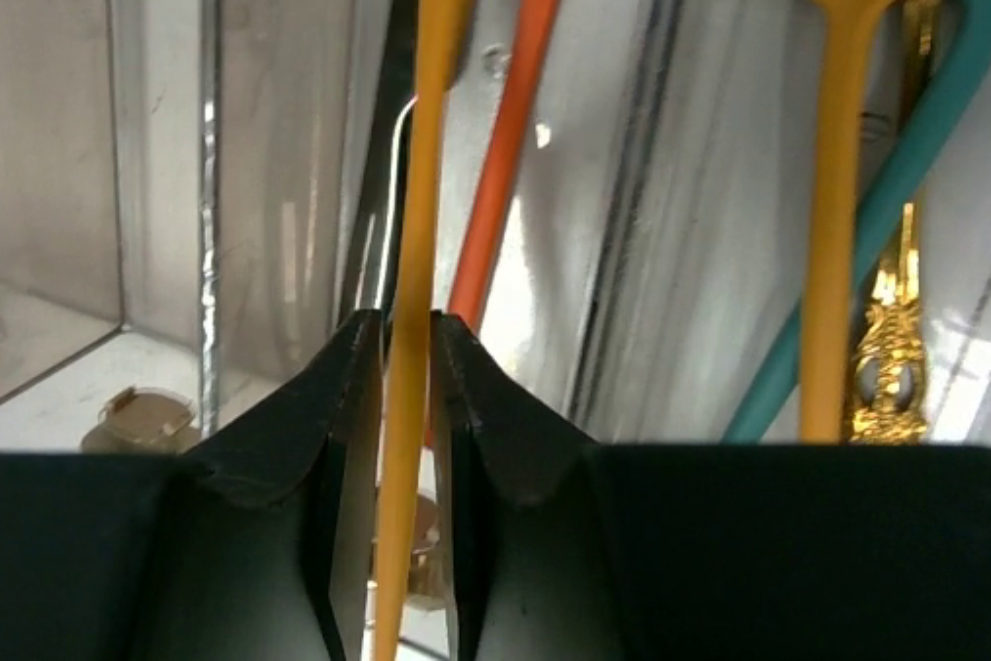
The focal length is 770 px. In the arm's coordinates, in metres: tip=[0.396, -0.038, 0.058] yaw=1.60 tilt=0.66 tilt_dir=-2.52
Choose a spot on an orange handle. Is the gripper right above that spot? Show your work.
Orange handle: at (538, 51)
Where the gripper would land: (403, 331)
Gap right in the image ≈ 0.010 m
Gap up in the image ≈ 0.048 m
Image right, in the arm's axes = (cos(yaw), sin(yaw)) = (cos(1.60), sin(1.60)) = (-0.029, 1.000)
Image up, in the arm's axes = (-sin(yaw), cos(yaw)) = (-1.000, -0.029)
Move = gap right × image right + gap up × image up = 0.010 × (-0.029, 1.000) + 0.048 × (-1.000, -0.029) = (-0.048, 0.009) m
Target = tip + move = (0.396, -0.038) + (-0.048, 0.009) = (0.348, -0.029) m
Distance to move = √((-0.048)² + 0.009²) = 0.049 m
Lined up (within 0.02 m)? 0.049 ≥ 0.02, so no
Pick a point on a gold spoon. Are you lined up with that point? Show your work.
Gold spoon: at (896, 325)
Where the gripper would land: (403, 331)
Gap right in the image ≈ 0.090 m
Gap up in the image ≈ -0.006 m
Image right, in the arm's axes = (cos(yaw), sin(yaw)) = (cos(1.60), sin(1.60)) = (-0.029, 1.000)
Image up, in the arm's axes = (-sin(yaw), cos(yaw)) = (-1.000, -0.029)
Move = gap right × image right + gap up × image up = 0.090 × (-0.029, 1.000) + (-0.006) × (-1.000, -0.029) = (0.003, 0.090) m
Target = tip + move = (0.396, -0.038) + (0.003, 0.090) = (0.399, 0.052) m
Distance to move = √(0.003² + 0.090²) = 0.090 m
Lined up (within 0.02 m)? 0.090 ≥ 0.02, so no
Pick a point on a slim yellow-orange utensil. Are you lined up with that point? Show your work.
Slim yellow-orange utensil: at (427, 149)
Where the gripper would land: (403, 331)
Gap right in the image ≈ 0.001 m
Gap up in the image ≈ 0.034 m
Image right, in the arm's axes = (cos(yaw), sin(yaw)) = (cos(1.60), sin(1.60)) = (-0.029, 1.000)
Image up, in the arm's axes = (-sin(yaw), cos(yaw)) = (-1.000, -0.029)
Move = gap right × image right + gap up × image up = 0.001 × (-0.029, 1.000) + 0.034 × (-1.000, -0.029) = (-0.034, 0.000) m
Target = tip + move = (0.396, -0.038) + (-0.034, 0.000) = (0.362, -0.038) m
Distance to move = √((-0.034)² + 0.000²) = 0.034 m
Lined up (within 0.02 m)? 0.034 ≥ 0.02, so no
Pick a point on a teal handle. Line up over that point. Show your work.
Teal handle: at (917, 147)
Where the gripper would land: (403, 331)
Gap right in the image ≈ 0.086 m
Gap up in the image ≈ 0.035 m
Image right, in the arm's axes = (cos(yaw), sin(yaw)) = (cos(1.60), sin(1.60)) = (-0.029, 1.000)
Image up, in the arm's axes = (-sin(yaw), cos(yaw)) = (-1.000, -0.029)
Move = gap right × image right + gap up × image up = 0.086 × (-0.029, 1.000) + 0.035 × (-1.000, -0.029) = (-0.037, 0.085) m
Target = tip + move = (0.396, -0.038) + (-0.037, 0.085) = (0.359, 0.047) m
Distance to move = √((-0.037)² + 0.085²) = 0.093 m
Lined up already (within 0.02 m)? 0.093 ≥ 0.02, so no
